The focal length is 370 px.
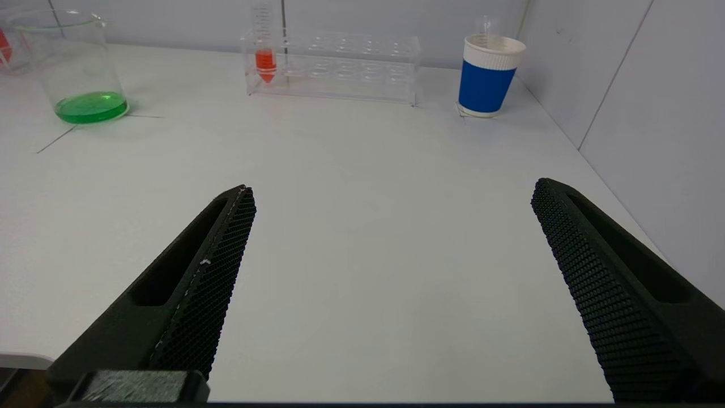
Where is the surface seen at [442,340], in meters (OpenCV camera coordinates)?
(0.049, 0.085, 0.236)

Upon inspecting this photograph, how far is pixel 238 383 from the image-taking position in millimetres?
207

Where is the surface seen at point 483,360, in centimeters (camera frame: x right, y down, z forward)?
(7.3, 9.4, 22.7)

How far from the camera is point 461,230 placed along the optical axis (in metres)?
0.321

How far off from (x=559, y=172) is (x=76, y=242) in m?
0.459

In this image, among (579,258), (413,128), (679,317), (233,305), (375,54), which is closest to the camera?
(679,317)

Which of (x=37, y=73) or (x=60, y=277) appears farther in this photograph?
(x=37, y=73)

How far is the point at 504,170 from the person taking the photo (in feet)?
1.313

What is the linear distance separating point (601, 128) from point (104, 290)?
1.601ft

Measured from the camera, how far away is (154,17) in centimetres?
63.2

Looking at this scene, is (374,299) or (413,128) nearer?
(374,299)

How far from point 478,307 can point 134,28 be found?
0.731 m

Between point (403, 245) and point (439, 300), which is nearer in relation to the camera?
point (439, 300)

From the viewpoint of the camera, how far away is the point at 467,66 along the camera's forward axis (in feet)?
1.561

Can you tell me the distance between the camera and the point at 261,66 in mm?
504

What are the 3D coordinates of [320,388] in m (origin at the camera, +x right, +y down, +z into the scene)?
(-0.025, 0.102, 0.208)

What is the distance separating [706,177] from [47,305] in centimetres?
47.7

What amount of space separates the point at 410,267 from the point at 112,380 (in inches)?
9.30

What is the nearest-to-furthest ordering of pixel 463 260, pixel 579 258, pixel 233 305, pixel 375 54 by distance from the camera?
pixel 579 258
pixel 233 305
pixel 463 260
pixel 375 54

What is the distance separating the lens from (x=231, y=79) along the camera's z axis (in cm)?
55.3

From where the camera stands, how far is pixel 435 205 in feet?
1.134

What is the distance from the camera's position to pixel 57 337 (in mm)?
221

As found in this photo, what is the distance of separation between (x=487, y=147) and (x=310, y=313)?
0.301 m
